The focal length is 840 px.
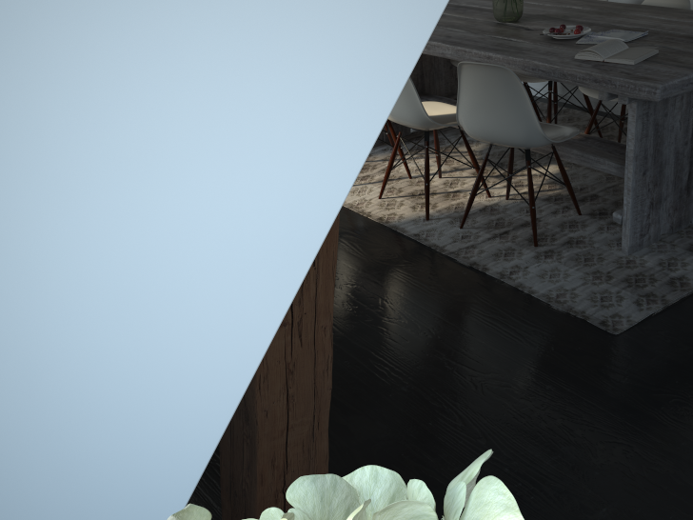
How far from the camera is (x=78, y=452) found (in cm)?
62

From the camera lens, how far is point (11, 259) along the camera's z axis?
551 mm

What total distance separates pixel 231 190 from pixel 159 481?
0.24 m

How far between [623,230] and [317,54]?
9.84 ft

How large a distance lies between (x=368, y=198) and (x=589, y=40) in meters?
1.33

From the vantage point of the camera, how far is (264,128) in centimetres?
62

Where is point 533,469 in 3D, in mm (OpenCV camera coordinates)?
(524, 585, 2349)

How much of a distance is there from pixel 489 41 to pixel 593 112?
0.90 m

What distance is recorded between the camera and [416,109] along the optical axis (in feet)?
12.2

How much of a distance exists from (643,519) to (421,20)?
1.83 m

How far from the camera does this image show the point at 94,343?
23.7 inches

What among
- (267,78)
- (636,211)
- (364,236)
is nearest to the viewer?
(267,78)

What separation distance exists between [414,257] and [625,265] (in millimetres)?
869

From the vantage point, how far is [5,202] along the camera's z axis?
21.2 inches

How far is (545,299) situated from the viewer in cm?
317

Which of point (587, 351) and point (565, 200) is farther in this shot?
point (565, 200)

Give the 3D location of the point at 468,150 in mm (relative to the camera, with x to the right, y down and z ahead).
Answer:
(585, -526, 4022)

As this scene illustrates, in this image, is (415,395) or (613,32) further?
(613,32)

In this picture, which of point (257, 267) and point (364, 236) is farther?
point (364, 236)

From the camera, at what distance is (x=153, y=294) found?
0.62 m

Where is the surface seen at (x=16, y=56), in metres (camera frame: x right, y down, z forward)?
(-0.20, -0.12, 0.51)

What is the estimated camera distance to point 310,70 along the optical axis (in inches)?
24.9

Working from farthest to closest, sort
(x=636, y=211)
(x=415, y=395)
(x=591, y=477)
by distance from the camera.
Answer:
(x=636, y=211) → (x=415, y=395) → (x=591, y=477)
